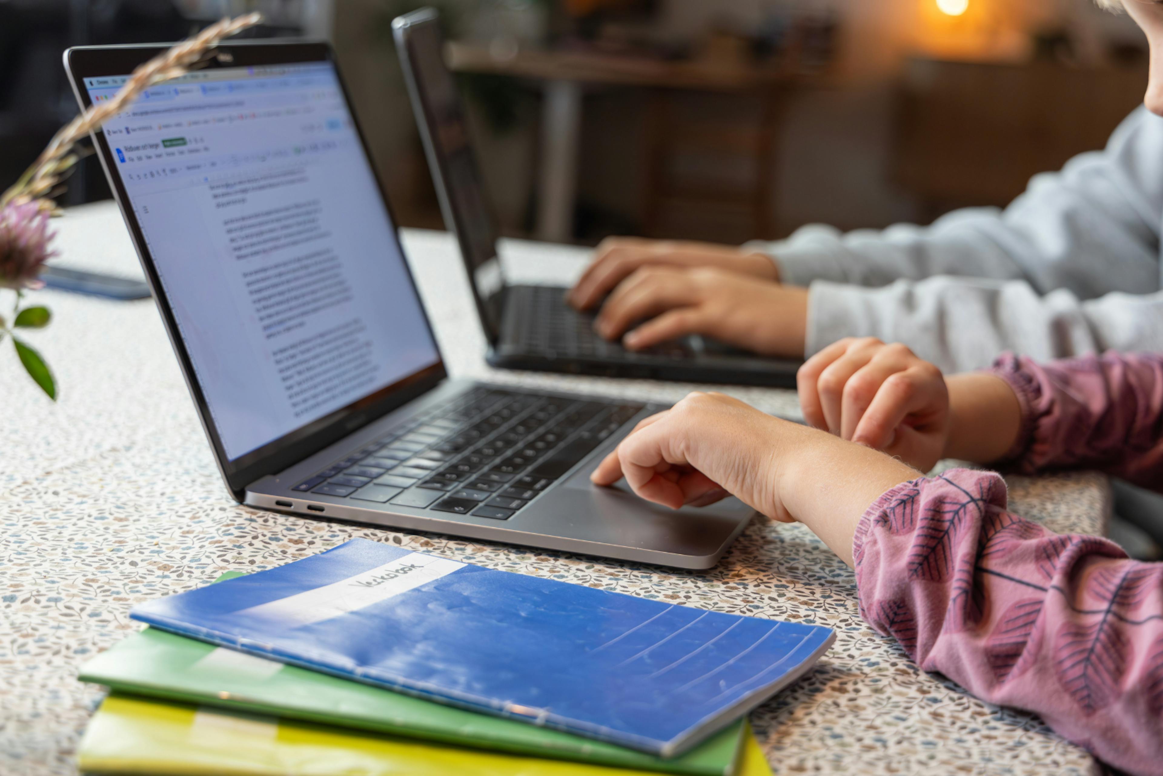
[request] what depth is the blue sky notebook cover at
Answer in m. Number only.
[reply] 0.449
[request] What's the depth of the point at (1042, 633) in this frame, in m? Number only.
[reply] 0.451
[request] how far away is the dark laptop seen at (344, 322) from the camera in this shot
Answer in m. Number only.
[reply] 0.627
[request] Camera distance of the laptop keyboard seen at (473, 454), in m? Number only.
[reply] 0.592
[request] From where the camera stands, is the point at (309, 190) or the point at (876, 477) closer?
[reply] point at (876, 477)
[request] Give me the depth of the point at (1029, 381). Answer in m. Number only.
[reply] 0.648
